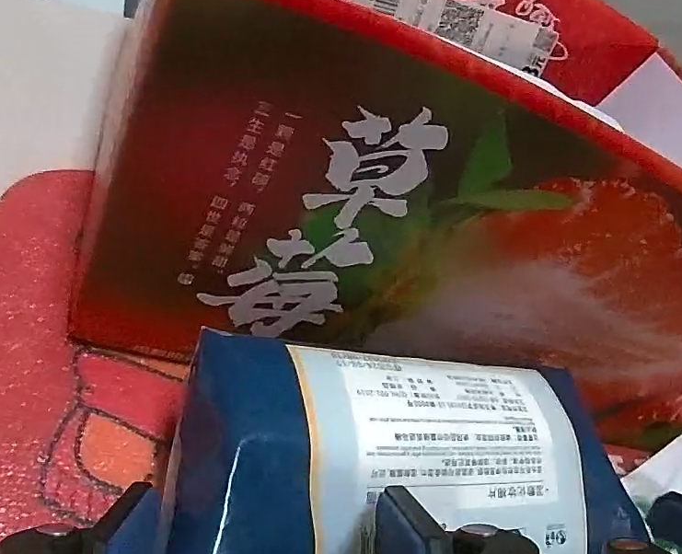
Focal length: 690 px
Of the surface at [31, 493] and the surface at [110, 346], the one nearer the lens is the surface at [31, 493].
Of the pair the surface at [395, 472] and the surface at [515, 401], the one farther out is the surface at [515, 401].
Relative to the camera, the surface at [494, 433] is deeper than the surface at [230, 444] by 30 mm.
From the lens, the surface at [535, 424] is about 193 mm away.
